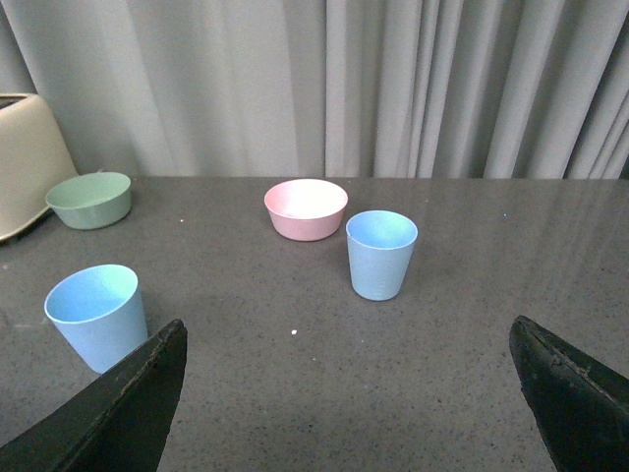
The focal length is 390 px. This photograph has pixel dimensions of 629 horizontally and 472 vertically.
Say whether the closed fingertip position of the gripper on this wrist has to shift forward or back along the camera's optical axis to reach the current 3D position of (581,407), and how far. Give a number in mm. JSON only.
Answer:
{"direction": "back", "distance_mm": 24}

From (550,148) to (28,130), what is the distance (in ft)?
2.816

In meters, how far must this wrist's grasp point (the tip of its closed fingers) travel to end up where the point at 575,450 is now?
0.054

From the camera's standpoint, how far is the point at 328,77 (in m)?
0.622

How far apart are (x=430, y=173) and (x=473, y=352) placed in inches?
16.49

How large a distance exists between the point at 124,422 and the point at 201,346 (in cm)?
33.7

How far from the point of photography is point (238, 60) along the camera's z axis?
24.35 inches

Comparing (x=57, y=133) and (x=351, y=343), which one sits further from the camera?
(x=57, y=133)

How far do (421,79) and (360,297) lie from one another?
14.79 inches

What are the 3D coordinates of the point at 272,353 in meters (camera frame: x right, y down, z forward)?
(-0.041, 0.110, 0.383)

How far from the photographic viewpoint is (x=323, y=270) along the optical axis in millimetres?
494

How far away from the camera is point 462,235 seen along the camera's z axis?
1.841 feet

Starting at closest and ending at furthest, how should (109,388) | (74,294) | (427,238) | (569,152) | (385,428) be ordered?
(109,388)
(385,428)
(74,294)
(427,238)
(569,152)

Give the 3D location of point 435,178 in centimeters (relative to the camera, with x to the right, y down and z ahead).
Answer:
(22.9, -11.8, 73.8)

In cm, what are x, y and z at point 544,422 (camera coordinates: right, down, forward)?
(5.1, 4.1, 8.7)

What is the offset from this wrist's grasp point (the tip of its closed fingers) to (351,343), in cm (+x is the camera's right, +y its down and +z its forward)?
(2.9, 8.1, 29.3)

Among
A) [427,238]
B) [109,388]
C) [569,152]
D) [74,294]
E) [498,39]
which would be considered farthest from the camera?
[569,152]

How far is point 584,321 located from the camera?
1.369 feet

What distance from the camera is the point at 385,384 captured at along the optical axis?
35.3 centimetres

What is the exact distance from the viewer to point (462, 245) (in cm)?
53.9

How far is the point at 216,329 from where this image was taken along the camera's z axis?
410 millimetres

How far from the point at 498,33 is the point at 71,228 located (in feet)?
2.363

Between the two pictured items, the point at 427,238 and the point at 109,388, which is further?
the point at 427,238

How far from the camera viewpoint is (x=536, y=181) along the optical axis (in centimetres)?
71.4

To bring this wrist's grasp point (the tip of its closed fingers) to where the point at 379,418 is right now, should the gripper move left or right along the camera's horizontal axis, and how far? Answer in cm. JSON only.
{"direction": "right", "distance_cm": 4.7}

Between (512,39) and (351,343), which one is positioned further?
(512,39)

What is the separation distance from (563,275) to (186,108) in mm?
630
